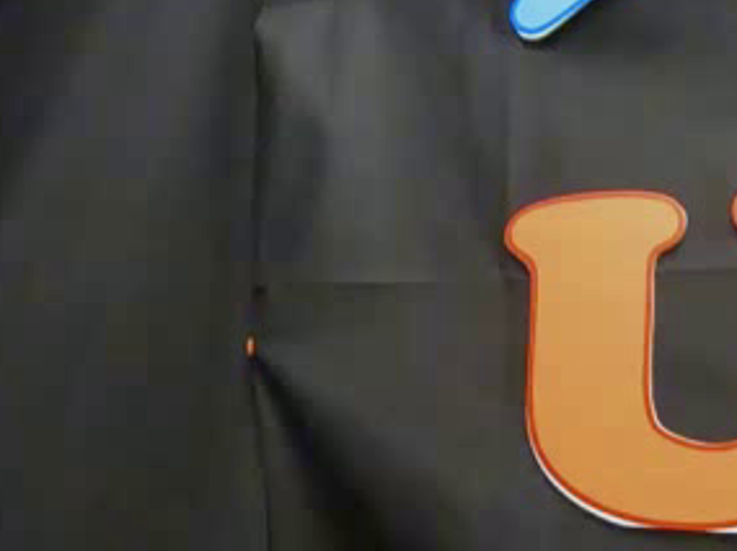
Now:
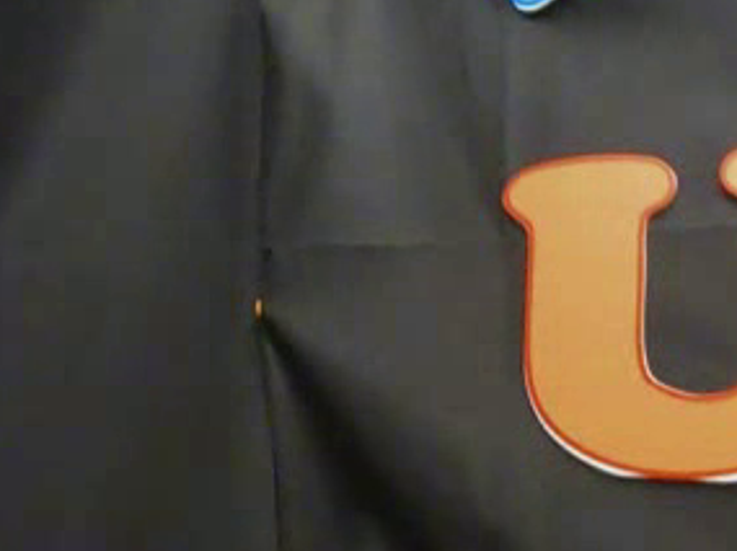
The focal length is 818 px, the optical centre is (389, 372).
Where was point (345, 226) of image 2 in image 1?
[341, 261]
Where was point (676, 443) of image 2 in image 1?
[684, 493]
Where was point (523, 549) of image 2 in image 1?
out of view
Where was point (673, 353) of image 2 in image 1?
[682, 399]
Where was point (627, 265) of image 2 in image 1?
[634, 306]
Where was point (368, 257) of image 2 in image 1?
[365, 294]
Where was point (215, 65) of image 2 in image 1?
[209, 93]
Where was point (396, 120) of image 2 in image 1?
[395, 151]
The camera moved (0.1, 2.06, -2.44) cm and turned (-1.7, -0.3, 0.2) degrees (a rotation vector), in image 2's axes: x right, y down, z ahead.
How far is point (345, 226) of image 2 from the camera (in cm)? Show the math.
In image 1: (341, 261)
Lens distortion: too large to triangulate
Depth ≈ 76.2 cm
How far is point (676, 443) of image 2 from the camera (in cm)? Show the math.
In image 1: (684, 493)
Lens distortion: too large to triangulate
Depth ≈ 59.4 cm
